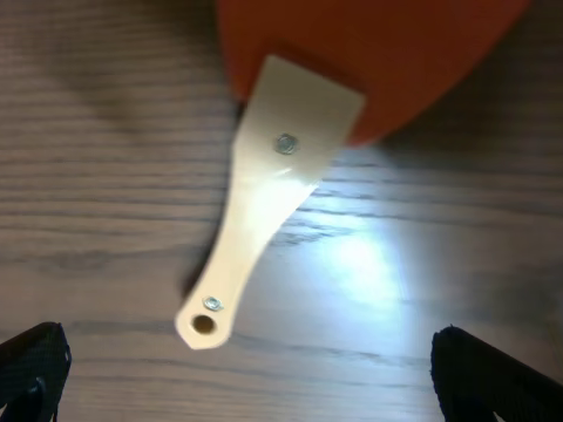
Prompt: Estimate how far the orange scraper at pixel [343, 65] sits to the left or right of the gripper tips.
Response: It comes to 0.030 metres right.

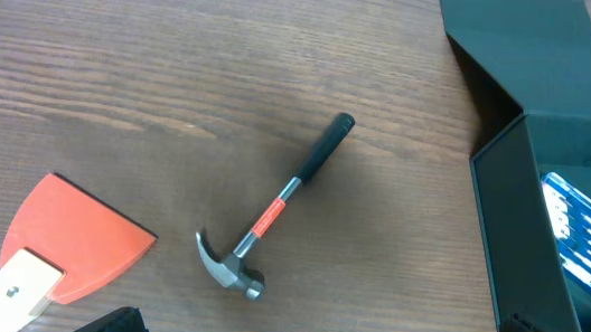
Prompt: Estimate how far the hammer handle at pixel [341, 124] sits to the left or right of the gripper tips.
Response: It comes to 0.016 metres right.

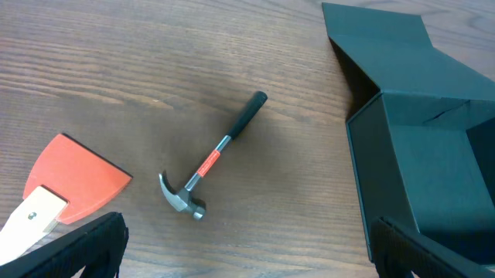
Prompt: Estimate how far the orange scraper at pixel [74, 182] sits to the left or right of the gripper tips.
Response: It comes to 0.182 metres left.

